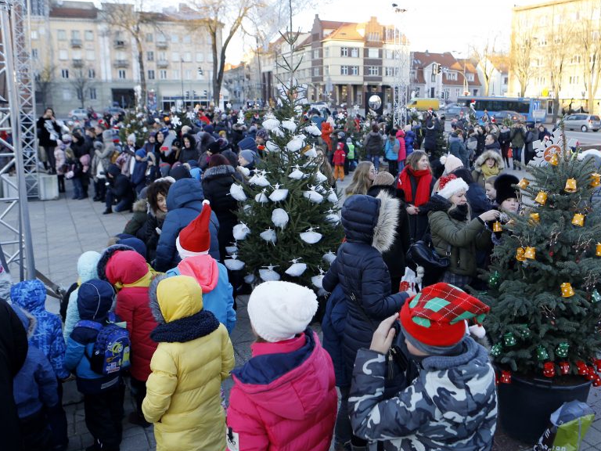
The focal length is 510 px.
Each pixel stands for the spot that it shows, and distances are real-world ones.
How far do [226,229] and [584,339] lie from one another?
14.4 feet

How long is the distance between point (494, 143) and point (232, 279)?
11.6 meters

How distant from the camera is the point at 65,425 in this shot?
3718 millimetres

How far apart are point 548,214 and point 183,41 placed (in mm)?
80789

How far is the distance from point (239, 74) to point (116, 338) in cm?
7902

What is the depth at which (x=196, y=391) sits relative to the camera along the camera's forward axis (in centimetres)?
292

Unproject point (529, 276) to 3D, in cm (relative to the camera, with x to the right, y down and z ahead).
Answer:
(160, 36, 352)

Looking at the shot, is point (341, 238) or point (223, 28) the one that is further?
point (223, 28)

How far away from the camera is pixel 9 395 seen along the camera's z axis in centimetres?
264

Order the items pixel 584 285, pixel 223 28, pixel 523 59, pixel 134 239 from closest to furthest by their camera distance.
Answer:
pixel 584 285
pixel 134 239
pixel 223 28
pixel 523 59

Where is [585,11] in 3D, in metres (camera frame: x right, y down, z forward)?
(29.19, -21.91, 51.32)

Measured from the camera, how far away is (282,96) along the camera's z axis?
21.0 ft

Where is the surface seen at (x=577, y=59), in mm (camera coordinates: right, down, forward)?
(31261, -18744, 56532)

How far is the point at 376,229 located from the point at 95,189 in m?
12.5

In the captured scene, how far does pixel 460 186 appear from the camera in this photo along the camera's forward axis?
445 centimetres

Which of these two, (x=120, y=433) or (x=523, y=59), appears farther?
(x=523, y=59)

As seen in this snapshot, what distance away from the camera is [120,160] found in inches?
490

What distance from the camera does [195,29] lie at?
127 ft

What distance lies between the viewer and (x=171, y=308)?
2.81 metres

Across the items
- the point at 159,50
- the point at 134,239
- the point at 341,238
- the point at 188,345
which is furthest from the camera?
the point at 159,50

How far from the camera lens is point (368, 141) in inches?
650

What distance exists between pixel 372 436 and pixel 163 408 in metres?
1.30

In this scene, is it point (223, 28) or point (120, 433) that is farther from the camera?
point (223, 28)
